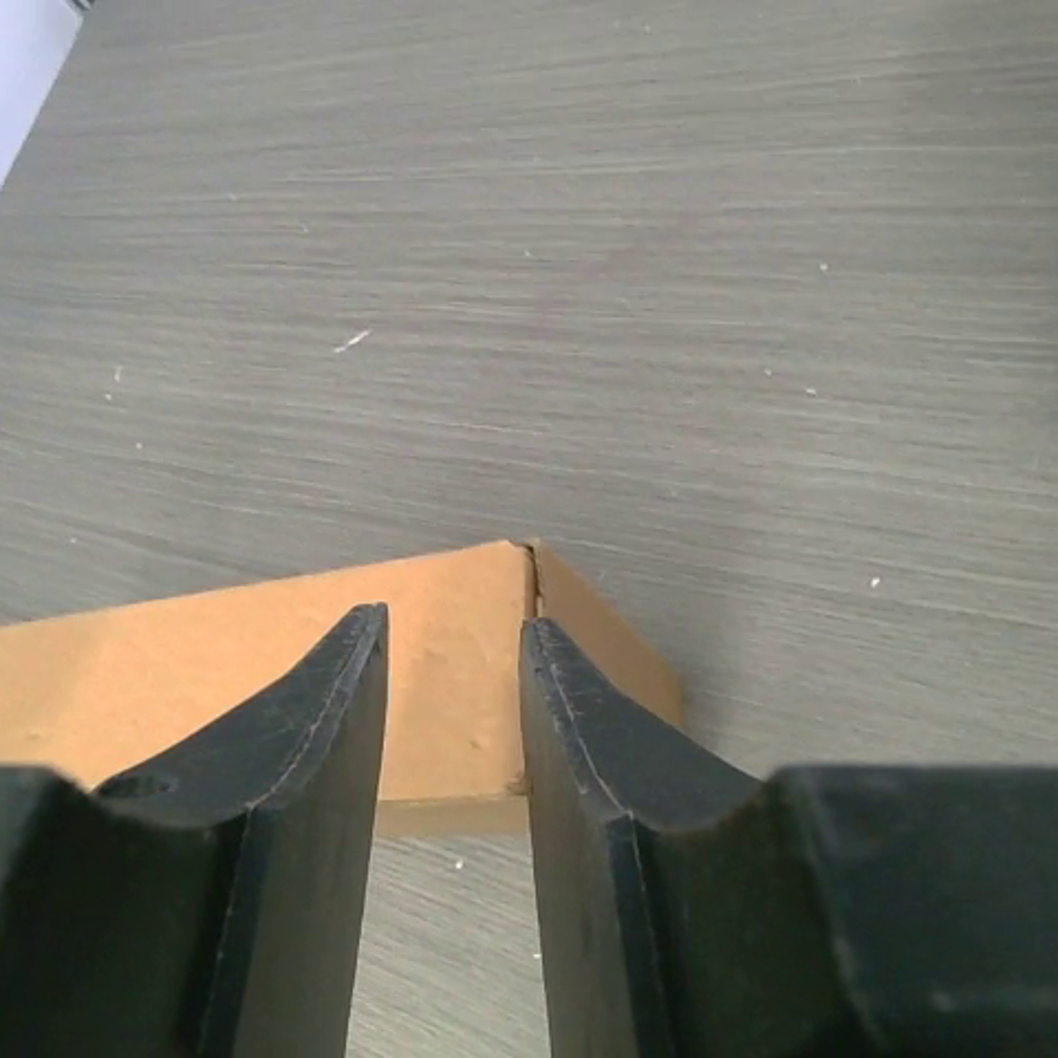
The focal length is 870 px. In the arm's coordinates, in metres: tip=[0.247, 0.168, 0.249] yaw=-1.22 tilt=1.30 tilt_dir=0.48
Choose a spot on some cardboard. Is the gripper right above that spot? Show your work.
Cardboard: at (93, 693)
Going straight down, the gripper lands at: (705, 780)
Gap right in the image ~ -0.138 m
Gap up in the image ~ 0.010 m
Image right, in the arm's axes = (cos(yaw), sin(yaw)) = (cos(-1.22), sin(-1.22)) = (0.344, -0.939)
Image up, in the arm's axes = (-sin(yaw), cos(yaw)) = (0.939, 0.344)
Move = gap right * image right + gap up * image up = -0.138 * (0.344, -0.939) + 0.010 * (0.939, 0.344) = (-0.038, 0.133) m
New position = tip + move = (0.247, 0.168) + (-0.038, 0.133) = (0.209, 0.301) m
Distance to move = sqrt((-0.038)**2 + 0.133**2) = 0.138 m
Lined up (within 0.02 m)? 0.138 >= 0.02, so no
